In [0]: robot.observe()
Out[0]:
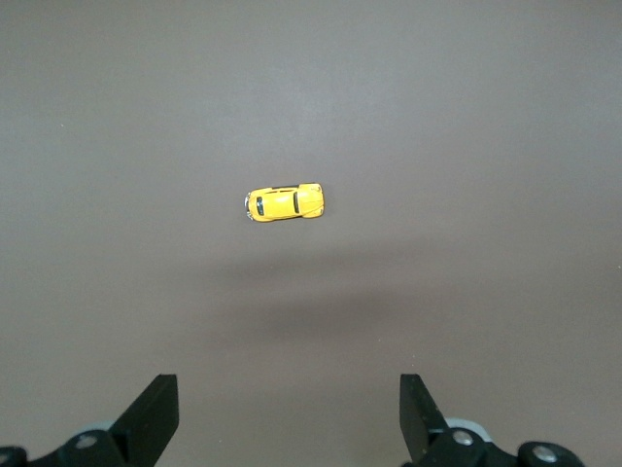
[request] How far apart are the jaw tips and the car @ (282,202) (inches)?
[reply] 14.6 inches
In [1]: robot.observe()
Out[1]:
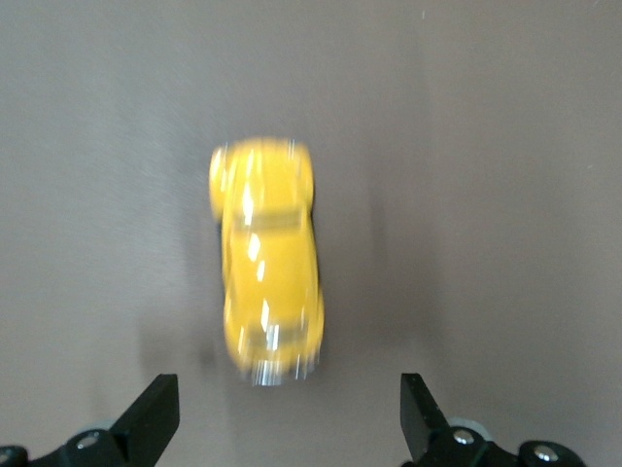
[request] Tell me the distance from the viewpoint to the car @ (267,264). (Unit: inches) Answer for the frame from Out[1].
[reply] 6.1 inches
